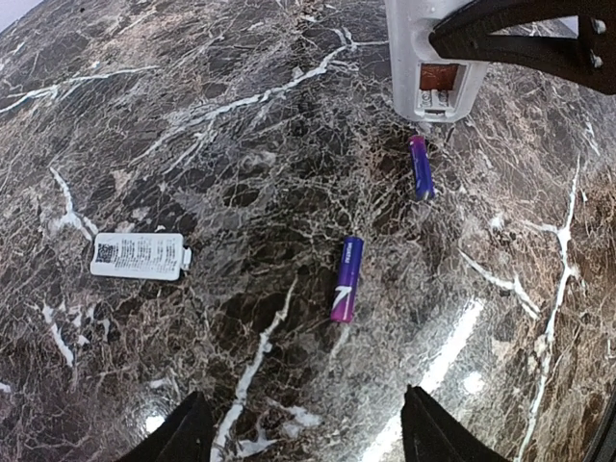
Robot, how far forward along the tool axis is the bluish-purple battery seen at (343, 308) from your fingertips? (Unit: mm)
62 mm

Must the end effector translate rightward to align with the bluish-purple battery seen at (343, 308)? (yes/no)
yes

